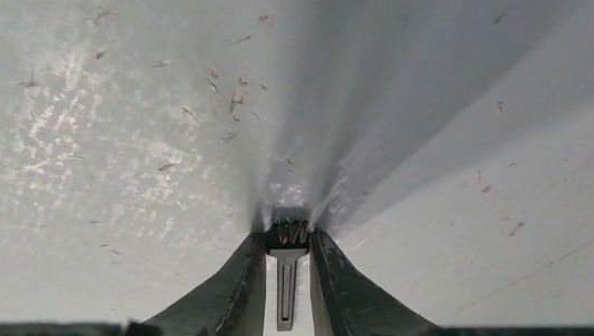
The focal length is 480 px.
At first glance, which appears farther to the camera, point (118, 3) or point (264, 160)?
point (264, 160)

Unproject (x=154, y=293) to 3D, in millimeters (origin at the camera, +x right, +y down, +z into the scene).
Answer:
(-52, 46, 172)

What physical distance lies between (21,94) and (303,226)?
0.266 ft

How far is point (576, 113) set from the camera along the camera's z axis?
4.45 inches

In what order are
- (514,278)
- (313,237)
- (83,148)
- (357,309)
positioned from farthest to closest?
1. (514,278)
2. (313,237)
3. (83,148)
4. (357,309)

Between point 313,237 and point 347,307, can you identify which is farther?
point 313,237

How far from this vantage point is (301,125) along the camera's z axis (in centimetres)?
11.2

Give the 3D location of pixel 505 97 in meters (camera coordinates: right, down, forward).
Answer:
(0.047, -0.016, 0.108)

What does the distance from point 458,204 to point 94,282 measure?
0.408 ft

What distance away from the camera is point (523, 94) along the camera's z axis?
10.8 cm

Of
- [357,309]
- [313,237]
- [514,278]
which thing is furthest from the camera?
[514,278]

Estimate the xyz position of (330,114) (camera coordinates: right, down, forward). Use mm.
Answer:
(8, -12, 110)

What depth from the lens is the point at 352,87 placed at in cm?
10.4

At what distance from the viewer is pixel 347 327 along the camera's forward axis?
75mm

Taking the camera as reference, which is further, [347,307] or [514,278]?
[514,278]

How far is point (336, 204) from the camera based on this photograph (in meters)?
0.136

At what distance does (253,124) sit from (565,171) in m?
0.085

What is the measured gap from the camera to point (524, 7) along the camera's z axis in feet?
0.300

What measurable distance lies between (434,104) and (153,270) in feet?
0.351

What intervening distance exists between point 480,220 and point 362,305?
0.241 feet

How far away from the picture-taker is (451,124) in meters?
0.114

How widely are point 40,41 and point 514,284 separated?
6.77 inches

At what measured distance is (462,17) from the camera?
0.303 ft
